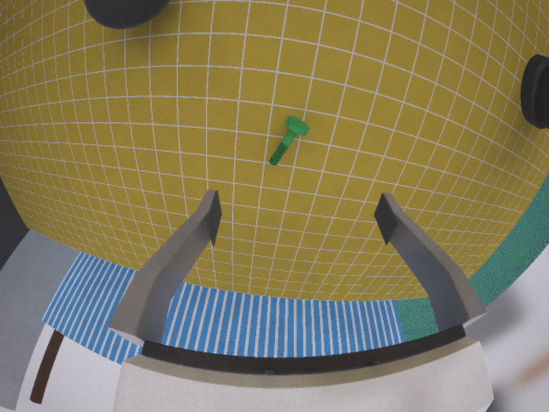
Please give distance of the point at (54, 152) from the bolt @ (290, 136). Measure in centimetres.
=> 30.7
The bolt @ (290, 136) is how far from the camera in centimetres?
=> 17.1
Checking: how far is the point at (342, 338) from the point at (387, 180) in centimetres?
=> 50.6
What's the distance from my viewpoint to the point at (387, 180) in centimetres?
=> 20.7
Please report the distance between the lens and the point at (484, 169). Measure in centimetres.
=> 18.7
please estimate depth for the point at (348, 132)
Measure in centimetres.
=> 17.9
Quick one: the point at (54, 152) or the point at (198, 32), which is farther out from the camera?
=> point at (54, 152)
